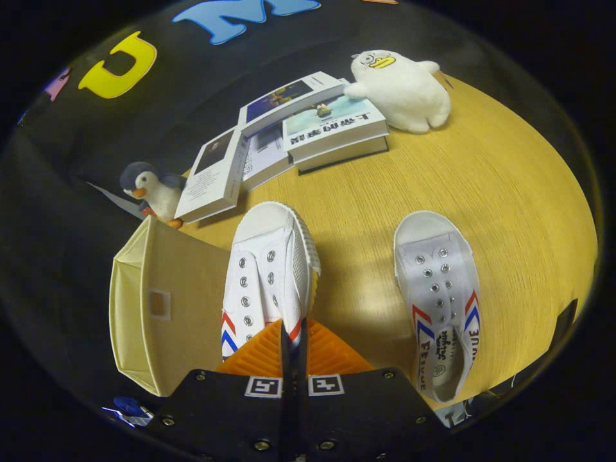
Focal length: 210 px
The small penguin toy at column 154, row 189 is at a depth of 41.1 centimetres.
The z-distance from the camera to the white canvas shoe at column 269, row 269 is 14.5 centimetres.
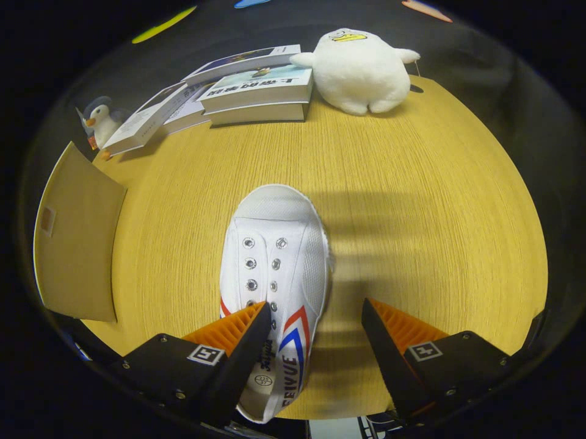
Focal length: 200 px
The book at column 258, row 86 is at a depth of 21.4 centimetres.
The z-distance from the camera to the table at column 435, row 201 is 18.6 centimetres.
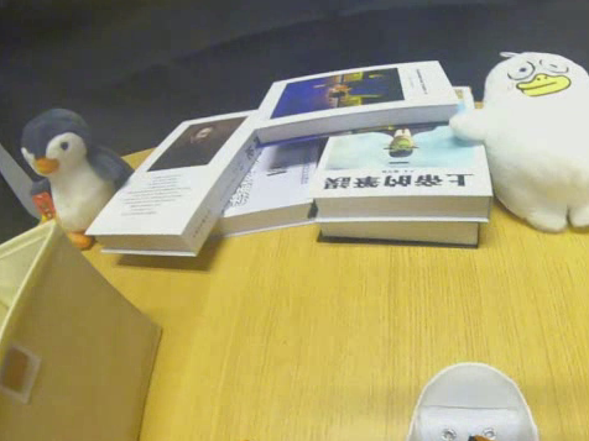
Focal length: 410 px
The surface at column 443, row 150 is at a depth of 38.5 centimetres.
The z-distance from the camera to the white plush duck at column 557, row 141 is 29.6 centimetres.
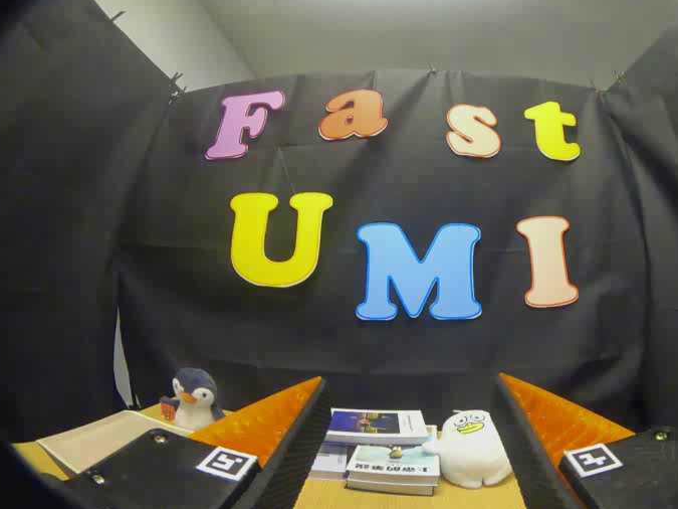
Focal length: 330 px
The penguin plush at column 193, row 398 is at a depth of 61.0 centimetres.
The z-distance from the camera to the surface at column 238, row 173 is 113.4 centimetres.
